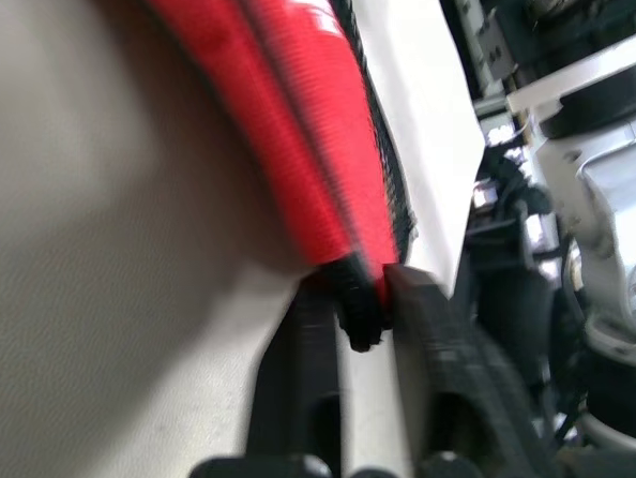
Give me the range from the camera to the case @ 294,135. No need to be exact. Write numbers in words.
eight centimetres
Along the viewing direction, how far away is the point at 60,436? No need to be exact. Write numbers in words.
eight centimetres
is the point at 171,9 further away than 5.5 centimetres from cam
yes
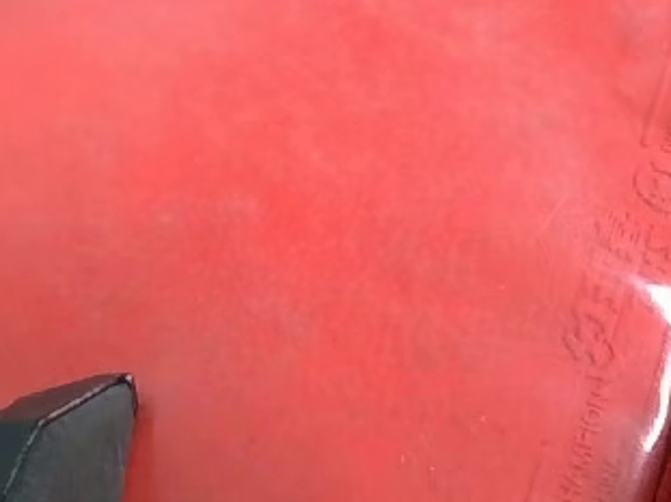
Give me the range from the camera to the paddle @ 227,298. No need to be exact. Write numbers in words.
eleven centimetres
Along the viewing direction, how far away is the point at 275,356? No need to be exact. Write numbers in words.
eleven centimetres
is the point at 477,126 further away than 28 centimetres from cam
no
